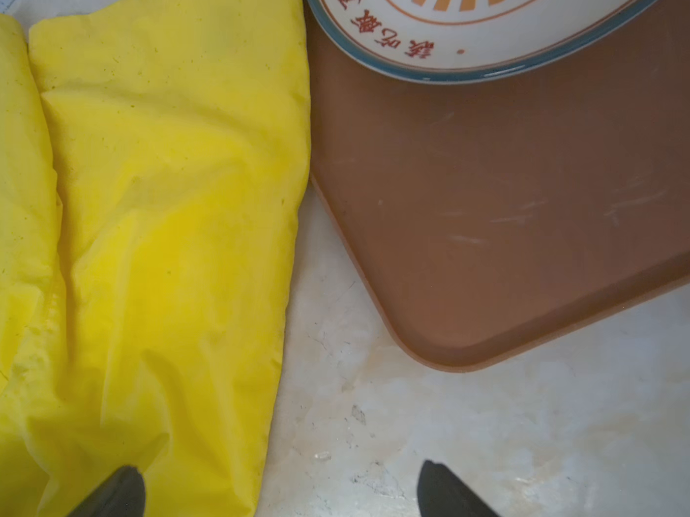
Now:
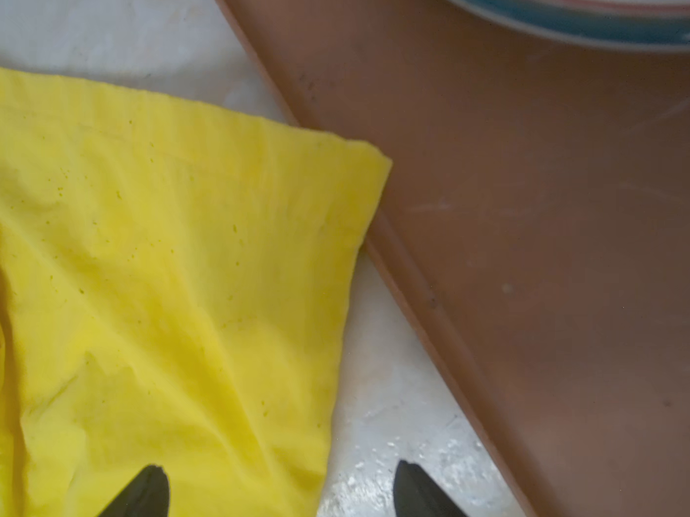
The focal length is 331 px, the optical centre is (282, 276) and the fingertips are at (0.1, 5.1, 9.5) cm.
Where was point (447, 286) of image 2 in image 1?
[352, 203]
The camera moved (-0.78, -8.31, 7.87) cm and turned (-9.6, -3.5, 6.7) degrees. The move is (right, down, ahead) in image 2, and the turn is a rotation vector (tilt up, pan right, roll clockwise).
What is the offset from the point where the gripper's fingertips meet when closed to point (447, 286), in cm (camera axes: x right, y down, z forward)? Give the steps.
Same point in image 1: (352, 203)
Lens distortion: small
Corrected for the turn = (352, 203) rotated by (9.6, 3.5, -6.7) degrees = (365, 131)
Disparity in y = 131 − 286 = -155 px
Pixels from centre = 131 − 276 = -145 px
Depth = (focal length × move down − pixels from centre × move ahead) ÷ disparity = (331 × (-8.31) − (-145) × 7.87) ÷ (-155) = (-2750.61 − (-1141.15)) ÷ (-155) = -1609.46 ÷ (-155) = 10.4 cm
Right of the camera = (x − centre x) × depth ÷ focal length = (447 − 282) × 10.4 ÷ 331 = 5.2 cm
Down from the camera = (y − centre y) × depth ÷ focal length = (286 − 276) × 10.4 ÷ 331 = 0.3 cm
From the fingertips = (right, down, depth) − fingertips = (5.2, 0.3, 10.4) − (0.1, 5.1, 9.5) = (5.1, -4.8, 0.9) cm
Would the fingertips close on that exact spot? no
